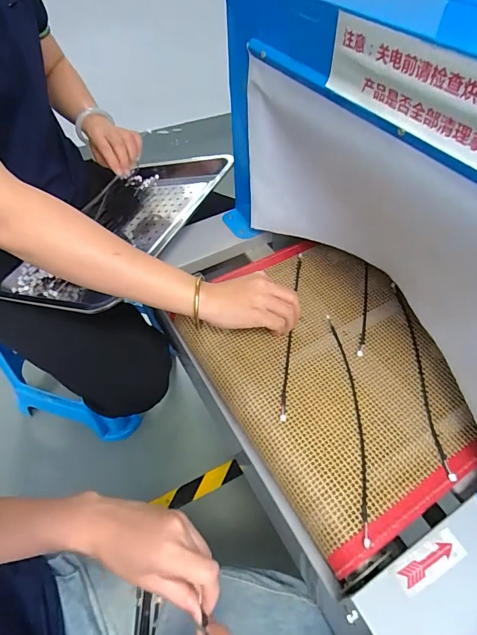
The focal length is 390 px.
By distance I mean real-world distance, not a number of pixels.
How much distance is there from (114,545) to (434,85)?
0.426 meters

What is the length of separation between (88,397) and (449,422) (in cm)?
53.1

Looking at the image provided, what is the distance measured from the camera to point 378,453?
428mm

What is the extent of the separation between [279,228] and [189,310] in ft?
0.684

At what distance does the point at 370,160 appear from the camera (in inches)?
15.57

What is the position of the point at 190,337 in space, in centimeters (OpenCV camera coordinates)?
(-6.7, 2.7, 56.1)

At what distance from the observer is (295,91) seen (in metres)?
0.409

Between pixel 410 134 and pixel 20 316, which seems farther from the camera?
pixel 20 316

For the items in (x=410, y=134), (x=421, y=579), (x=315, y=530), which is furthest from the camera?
(x=315, y=530)

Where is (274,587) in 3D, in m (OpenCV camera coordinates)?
(0.046, 0.337, 0.502)

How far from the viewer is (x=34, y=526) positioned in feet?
1.108

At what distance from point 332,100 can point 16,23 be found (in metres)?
0.586

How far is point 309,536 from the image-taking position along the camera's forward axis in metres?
0.412

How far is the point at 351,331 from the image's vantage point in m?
0.532

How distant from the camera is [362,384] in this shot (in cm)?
48.3

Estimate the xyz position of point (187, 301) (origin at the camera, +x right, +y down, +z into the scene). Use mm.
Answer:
(-61, -20, 474)

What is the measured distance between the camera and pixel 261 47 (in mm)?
444

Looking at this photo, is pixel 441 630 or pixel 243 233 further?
pixel 243 233

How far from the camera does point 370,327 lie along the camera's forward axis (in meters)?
0.536

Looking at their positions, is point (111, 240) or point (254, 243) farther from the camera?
point (254, 243)

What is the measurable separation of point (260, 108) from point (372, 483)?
458mm

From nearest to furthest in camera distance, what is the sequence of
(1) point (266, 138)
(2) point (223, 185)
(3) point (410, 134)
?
(3) point (410, 134) < (1) point (266, 138) < (2) point (223, 185)

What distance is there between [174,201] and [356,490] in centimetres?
55.4
